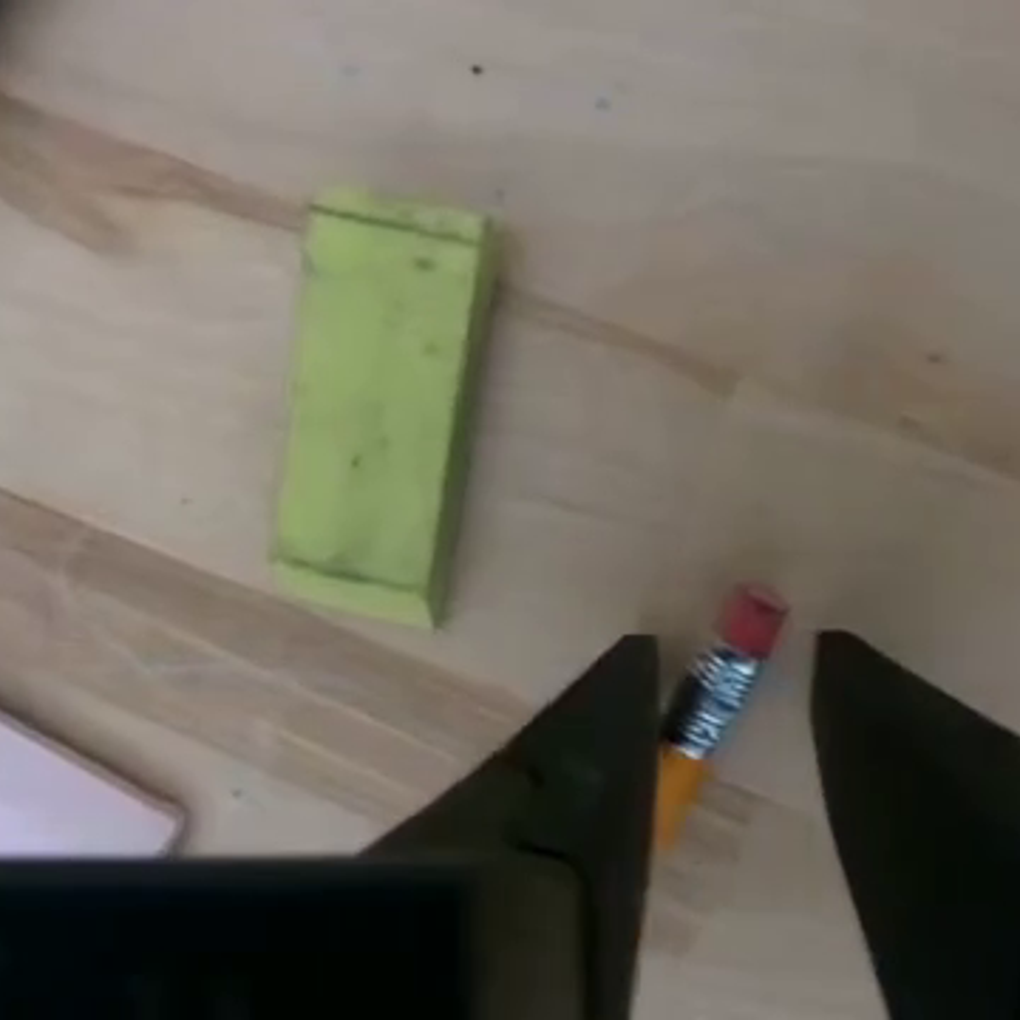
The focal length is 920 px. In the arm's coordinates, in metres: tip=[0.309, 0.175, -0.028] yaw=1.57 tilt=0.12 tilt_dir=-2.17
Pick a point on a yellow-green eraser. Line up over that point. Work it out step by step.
Yellow-green eraser: pixel (386, 398)
Where the gripper would land: (733, 668)
Offset right in the image ≈ -0.033 m
Offset up in the image ≈ 0.035 m
Image right, in the arm's axes = (cos(yaw), sin(yaw)) = (cos(1.57), sin(1.57)) = (0.001, 1.000)
Image up, in the arm's axes = (-sin(yaw), cos(yaw)) = (-1.000, 0.001)
Move = offset right · image right + offset up · image up = -0.033 · (0.001, 1.000) + 0.035 · (-1.000, 0.001) = (-0.035, -0.033) m
New position = tip + move = (0.309, 0.175) + (-0.035, -0.033) = (0.274, 0.142) m
Distance to move = √((-0.035)² + (-0.033)²) = 0.048 m
Lined up before the move (within 0.02 m)? 0.048 ≥ 0.02, so no
